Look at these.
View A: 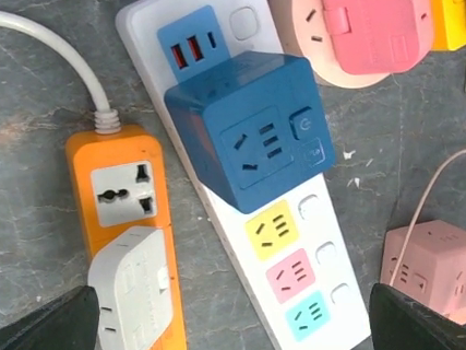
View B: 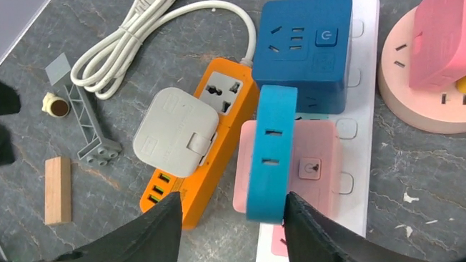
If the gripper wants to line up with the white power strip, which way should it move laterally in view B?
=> Right
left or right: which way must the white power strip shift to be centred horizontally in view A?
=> Left
